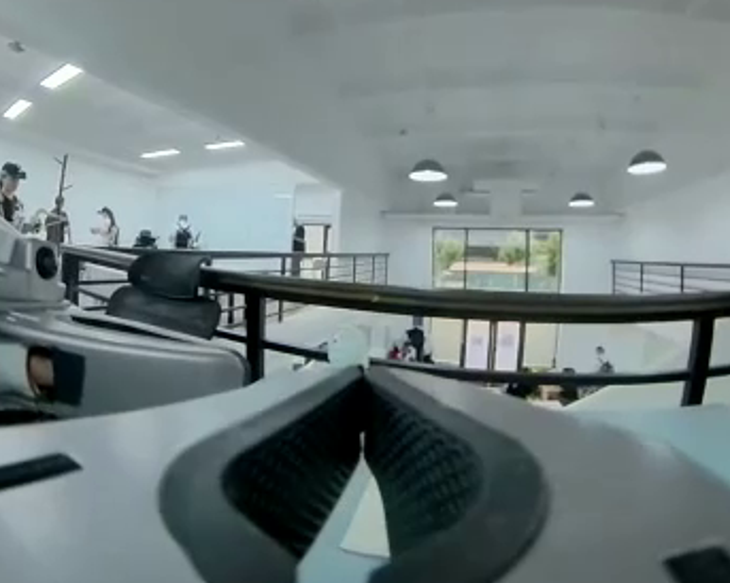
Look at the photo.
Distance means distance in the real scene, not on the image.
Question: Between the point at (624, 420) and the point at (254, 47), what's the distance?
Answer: 3.75m

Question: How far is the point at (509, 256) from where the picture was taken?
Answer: 6.43m

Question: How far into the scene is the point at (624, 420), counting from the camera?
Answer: 0.63m

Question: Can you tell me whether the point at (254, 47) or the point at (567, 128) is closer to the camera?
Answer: the point at (254, 47)

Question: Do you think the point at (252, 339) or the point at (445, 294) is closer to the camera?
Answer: the point at (445, 294)

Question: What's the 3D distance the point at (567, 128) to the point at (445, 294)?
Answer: 5.13m

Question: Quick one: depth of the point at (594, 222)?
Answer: 5.65m

